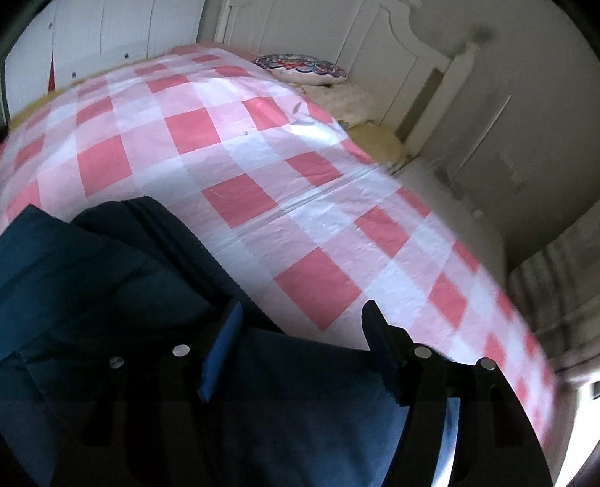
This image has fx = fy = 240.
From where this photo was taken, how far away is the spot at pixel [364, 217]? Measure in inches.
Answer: 10.5 inches
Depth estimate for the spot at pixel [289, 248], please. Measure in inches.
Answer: 7.9 inches
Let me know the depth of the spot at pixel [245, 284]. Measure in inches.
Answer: 6.6 inches
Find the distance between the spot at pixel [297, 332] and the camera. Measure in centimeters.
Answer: 15.9 centimeters
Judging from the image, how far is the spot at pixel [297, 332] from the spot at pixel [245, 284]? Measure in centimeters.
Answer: 5.1 centimeters
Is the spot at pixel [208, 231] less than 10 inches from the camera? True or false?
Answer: true
